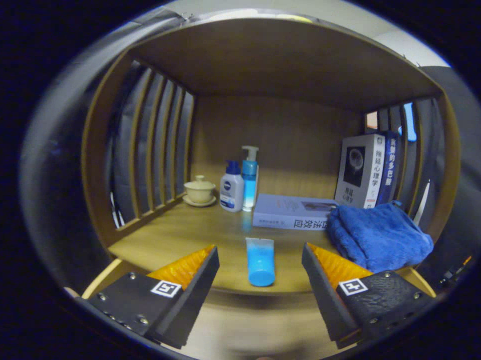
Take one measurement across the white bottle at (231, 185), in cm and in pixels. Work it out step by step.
Actual span ≈ 6.1 cm
Edges: (220, 185), (244, 187)
Span in the image = √((244 - 220)² + (187 - 185)²) = 24 px
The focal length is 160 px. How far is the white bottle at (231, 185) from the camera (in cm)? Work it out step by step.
Distance = focal length × actual span / span in the image = 160 × 6.1 / 24 = 40.7 cm
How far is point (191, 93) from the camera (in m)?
0.36
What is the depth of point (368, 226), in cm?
21.6
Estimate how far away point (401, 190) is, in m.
0.26
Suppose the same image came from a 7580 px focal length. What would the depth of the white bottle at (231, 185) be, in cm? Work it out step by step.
Distance = focal length × actual span / span in the image = 7580 × 6.1 / 24 = 1926.6 cm
